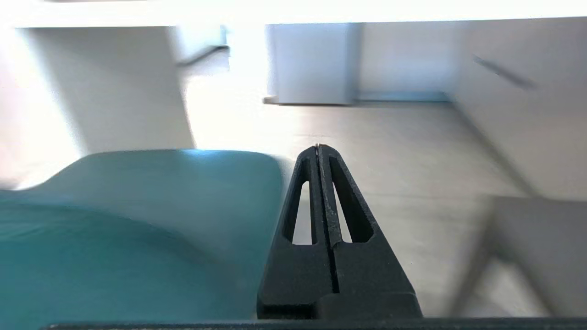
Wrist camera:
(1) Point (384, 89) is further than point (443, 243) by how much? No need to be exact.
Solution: 1.1 metres
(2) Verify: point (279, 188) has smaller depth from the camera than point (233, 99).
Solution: yes
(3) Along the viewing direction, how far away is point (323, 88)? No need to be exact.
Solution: 2.2 metres
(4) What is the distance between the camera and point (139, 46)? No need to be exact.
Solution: 0.9 metres
